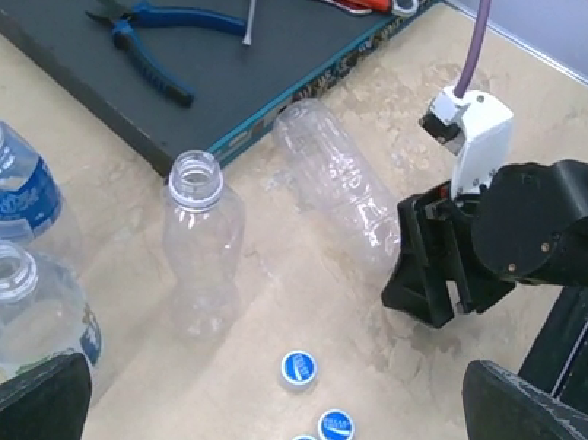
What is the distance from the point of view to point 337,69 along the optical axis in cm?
67.6

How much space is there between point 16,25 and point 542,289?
1.862 ft

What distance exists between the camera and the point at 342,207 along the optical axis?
0.599 meters

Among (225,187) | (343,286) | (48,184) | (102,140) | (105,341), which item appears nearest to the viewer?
(225,187)

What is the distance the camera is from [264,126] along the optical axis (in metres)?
0.630

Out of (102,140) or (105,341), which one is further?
(102,140)

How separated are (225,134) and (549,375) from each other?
0.364m

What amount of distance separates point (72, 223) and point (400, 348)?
29.4cm

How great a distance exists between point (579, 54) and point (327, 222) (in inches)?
16.81

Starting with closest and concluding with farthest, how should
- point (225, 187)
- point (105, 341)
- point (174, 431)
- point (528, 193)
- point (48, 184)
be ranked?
point (528, 193) → point (225, 187) → point (48, 184) → point (174, 431) → point (105, 341)

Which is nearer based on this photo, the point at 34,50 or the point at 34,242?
the point at 34,242

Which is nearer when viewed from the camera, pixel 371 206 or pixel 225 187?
pixel 225 187

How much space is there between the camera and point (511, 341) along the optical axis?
560mm

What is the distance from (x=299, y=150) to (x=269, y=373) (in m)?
0.223

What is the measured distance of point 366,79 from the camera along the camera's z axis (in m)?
0.707

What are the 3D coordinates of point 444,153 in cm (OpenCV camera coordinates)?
(15.8, -6.9, 66.5)

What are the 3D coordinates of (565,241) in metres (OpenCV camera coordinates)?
(0.141, 0.011, 0.325)

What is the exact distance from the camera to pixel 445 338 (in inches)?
21.81

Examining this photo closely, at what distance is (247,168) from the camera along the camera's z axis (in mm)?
623

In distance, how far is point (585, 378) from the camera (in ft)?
1.794

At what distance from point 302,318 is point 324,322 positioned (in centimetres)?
2.0

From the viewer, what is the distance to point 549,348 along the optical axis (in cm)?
56.2

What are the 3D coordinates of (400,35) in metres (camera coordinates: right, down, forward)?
(0.125, -0.214, 0.749)
